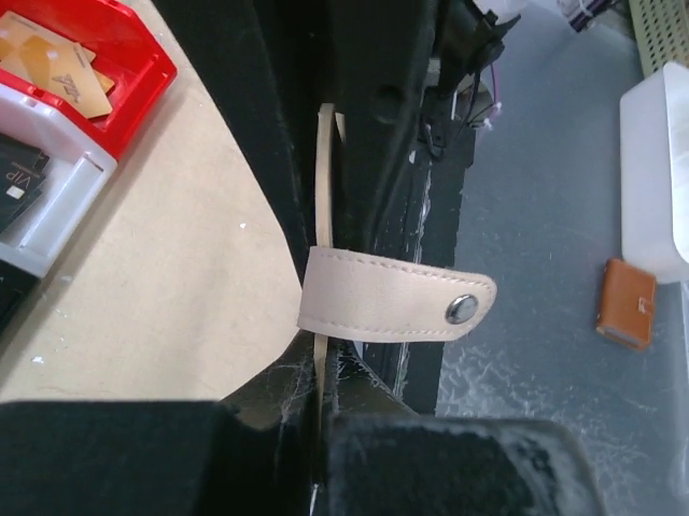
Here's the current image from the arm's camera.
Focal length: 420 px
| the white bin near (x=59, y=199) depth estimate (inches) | 14 |
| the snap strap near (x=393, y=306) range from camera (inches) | 4 |
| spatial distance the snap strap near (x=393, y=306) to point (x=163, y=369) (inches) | 13 |
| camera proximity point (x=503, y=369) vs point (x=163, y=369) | point (x=163, y=369) |
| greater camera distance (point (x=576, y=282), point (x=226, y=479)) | point (x=576, y=282) |
